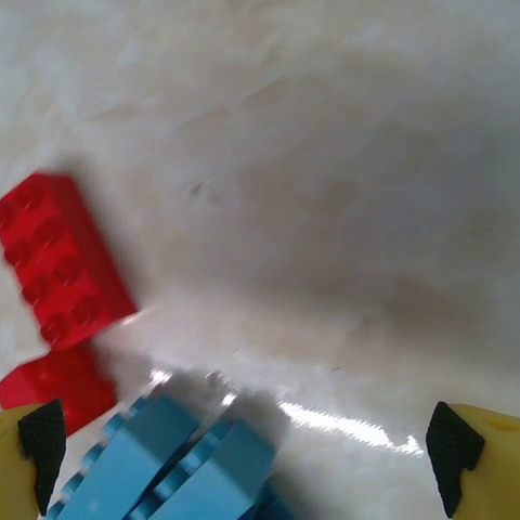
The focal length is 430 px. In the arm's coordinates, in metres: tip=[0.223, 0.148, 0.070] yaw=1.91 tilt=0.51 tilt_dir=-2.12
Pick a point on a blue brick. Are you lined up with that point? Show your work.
Blue brick: pixel (144, 438)
Spot straight below the gripper: (300, 353)
Gap right in the picture ≈ -0.047 m
Gap up in the picture ≈ -0.026 m
Picture right, in the arm's axes = (cos(yaw), sin(yaw)) = (cos(1.91), sin(1.91)) = (-0.333, 0.943)
Picture up, in the arm's axes = (-sin(yaw), cos(yaw)) = (-0.943, -0.333)
Move = gap right × picture right + gap up × picture up = -0.047 × (-0.333, 0.943) + (-0.026) × (-0.943, -0.333) = (0.040, -0.036) m
Target = tip + move = (0.223, 0.148) + (0.040, -0.036) = (0.263, 0.112) m
Distance to move = √(0.040² + (-0.036)²) = 0.054 m
Lined up (within 0.02 m)? 0.054 ≥ 0.02, so no
